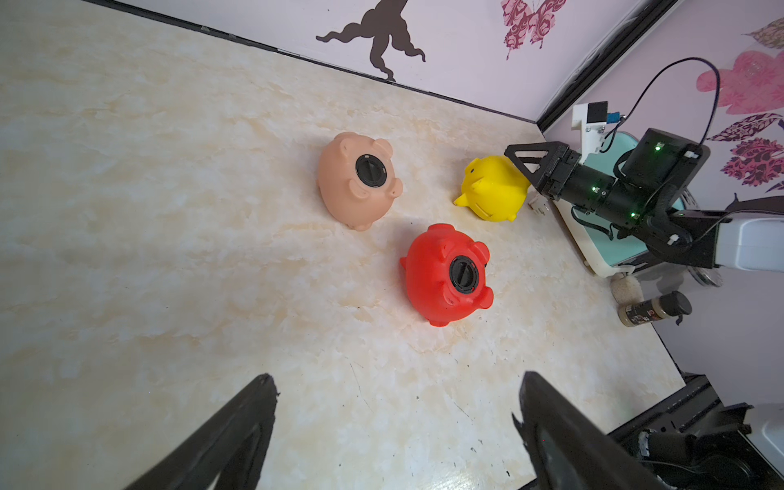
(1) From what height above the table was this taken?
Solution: 34.2 cm
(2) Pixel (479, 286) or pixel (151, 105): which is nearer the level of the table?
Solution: pixel (151, 105)
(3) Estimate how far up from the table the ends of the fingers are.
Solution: 24.3 cm
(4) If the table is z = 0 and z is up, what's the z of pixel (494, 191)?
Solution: 8.0 cm
